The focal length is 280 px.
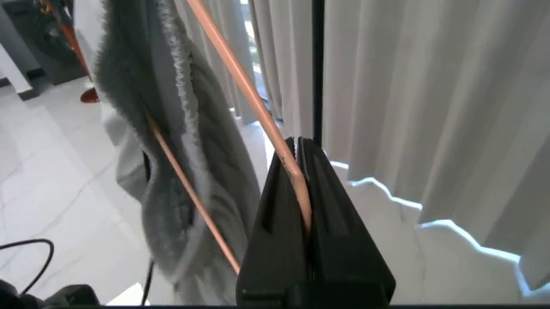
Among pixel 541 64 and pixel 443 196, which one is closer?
pixel 541 64

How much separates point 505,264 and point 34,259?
2167 mm

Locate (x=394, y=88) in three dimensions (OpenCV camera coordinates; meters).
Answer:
(0.508, -0.273, 1.160)

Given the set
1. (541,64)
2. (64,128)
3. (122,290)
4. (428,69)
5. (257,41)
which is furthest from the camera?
(64,128)

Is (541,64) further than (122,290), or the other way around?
(122,290)

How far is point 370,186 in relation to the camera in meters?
1.520

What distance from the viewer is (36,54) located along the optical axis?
2.909 meters

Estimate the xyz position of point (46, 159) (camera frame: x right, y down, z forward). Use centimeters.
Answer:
(-168.4, 4.2, 203.7)

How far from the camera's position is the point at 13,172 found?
197.9 centimetres

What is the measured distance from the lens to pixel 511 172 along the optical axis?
3.097 ft

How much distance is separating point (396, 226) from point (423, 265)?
20.9 centimetres

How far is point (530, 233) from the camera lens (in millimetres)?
999

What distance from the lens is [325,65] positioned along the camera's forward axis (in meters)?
1.361

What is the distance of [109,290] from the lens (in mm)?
1211

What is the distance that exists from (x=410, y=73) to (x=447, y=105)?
0.590 ft

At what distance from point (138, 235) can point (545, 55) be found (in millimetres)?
1711

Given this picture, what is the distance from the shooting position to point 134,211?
1529 millimetres

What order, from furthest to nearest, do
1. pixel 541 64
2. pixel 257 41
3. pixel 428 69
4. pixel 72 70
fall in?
pixel 72 70
pixel 257 41
pixel 428 69
pixel 541 64

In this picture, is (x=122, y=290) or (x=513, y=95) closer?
(x=513, y=95)

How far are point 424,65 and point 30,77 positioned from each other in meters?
3.880

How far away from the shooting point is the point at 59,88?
300.7 cm

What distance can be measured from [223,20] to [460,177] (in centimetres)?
149.6

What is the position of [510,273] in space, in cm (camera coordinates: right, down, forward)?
(94.2, 47.6, 108.2)
